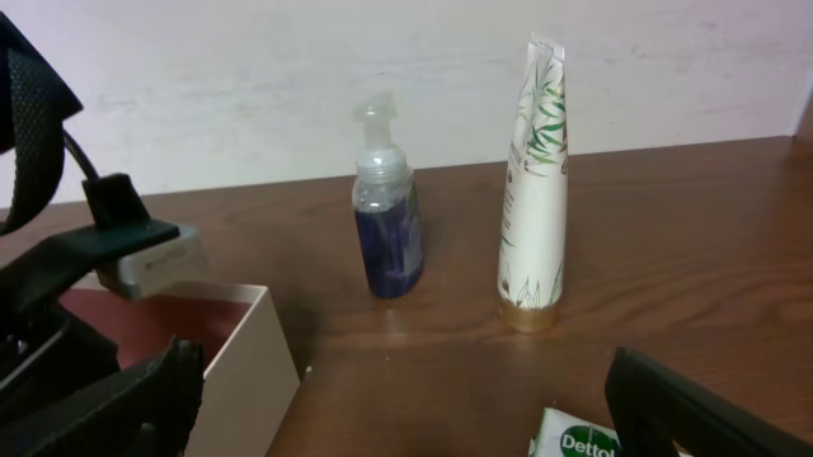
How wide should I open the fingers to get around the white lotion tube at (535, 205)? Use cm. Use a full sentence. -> The real-world width of the white lotion tube at (535, 205) is close to 3.9 cm.
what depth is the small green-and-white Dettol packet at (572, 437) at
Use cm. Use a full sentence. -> Along the camera's viewing axis, the small green-and-white Dettol packet at (572, 437) is 21.6 cm out.
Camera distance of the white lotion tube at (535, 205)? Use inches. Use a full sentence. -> In this image, the depth of the white lotion tube at (535, 205) is roughly 10.5 in.
